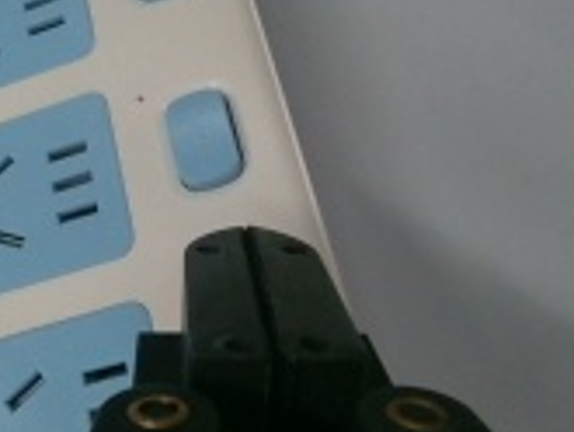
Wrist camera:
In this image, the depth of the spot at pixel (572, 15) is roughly 16.4 cm.
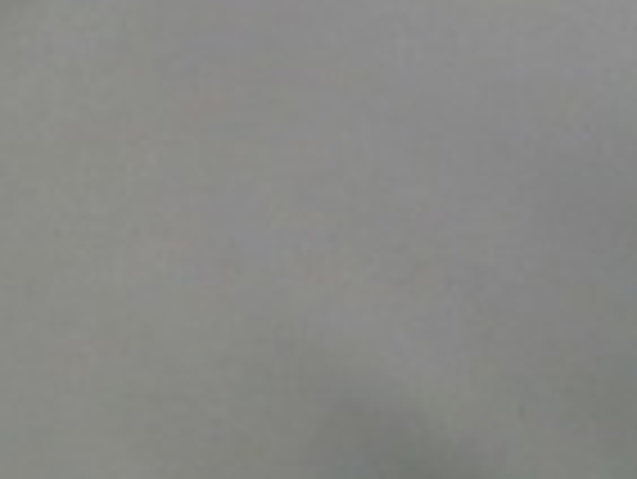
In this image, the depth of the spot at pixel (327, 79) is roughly 24.8 cm.
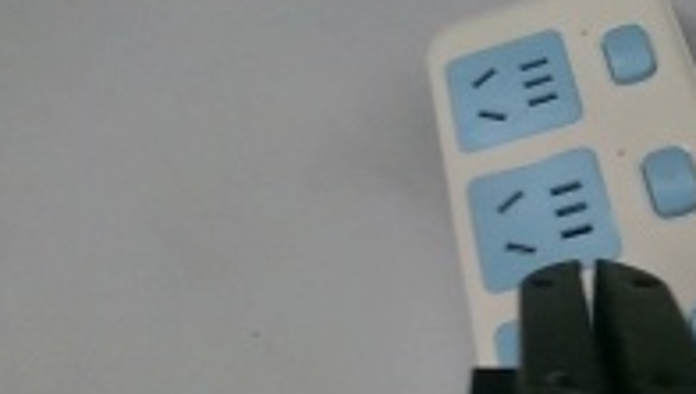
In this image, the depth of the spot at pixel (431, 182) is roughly 23.9 cm.
